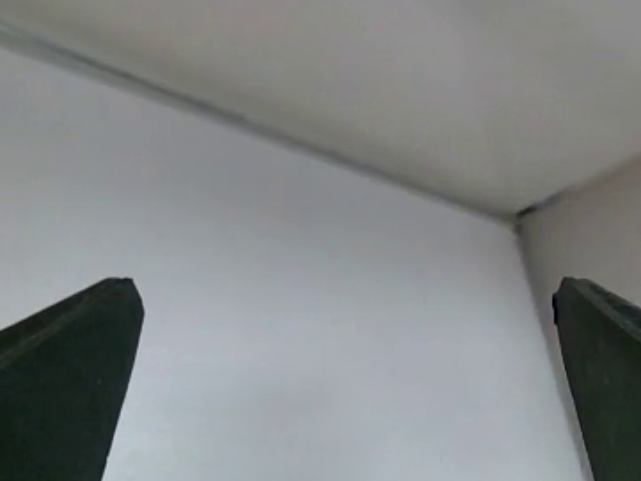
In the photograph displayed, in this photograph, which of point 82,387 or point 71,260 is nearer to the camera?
point 82,387

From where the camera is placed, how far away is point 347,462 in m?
0.62

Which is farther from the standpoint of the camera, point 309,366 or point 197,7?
point 309,366

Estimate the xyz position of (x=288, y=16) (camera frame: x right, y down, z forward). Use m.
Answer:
(-0.028, -0.197, 0.608)

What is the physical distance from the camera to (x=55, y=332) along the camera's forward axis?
11.6 cm

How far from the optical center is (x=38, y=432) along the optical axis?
110 millimetres

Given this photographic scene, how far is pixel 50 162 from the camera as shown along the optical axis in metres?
0.54

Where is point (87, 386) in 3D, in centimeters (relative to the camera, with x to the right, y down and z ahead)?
(-4.1, 2.6, 12.7)

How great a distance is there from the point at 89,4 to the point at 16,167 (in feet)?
0.51

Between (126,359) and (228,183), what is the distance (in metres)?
0.52

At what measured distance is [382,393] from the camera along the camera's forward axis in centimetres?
69.2

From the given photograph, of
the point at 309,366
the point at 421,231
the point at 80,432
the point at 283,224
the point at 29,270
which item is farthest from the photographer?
the point at 421,231

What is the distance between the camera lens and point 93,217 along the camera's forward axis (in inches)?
21.55

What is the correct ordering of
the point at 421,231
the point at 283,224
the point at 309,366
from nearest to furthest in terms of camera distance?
the point at 309,366 → the point at 283,224 → the point at 421,231

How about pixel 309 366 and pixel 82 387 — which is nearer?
pixel 82 387

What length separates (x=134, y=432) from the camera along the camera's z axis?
19.75 inches

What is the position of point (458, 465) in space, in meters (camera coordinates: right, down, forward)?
(0.146, 0.237, 0.728)

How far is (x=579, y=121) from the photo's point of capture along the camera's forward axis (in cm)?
82.7

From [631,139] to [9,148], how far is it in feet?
2.40

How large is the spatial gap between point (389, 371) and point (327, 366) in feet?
0.29

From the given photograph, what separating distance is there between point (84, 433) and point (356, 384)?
0.56 metres

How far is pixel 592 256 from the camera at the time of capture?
103.2 cm

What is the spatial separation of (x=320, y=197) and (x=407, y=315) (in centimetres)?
16.2
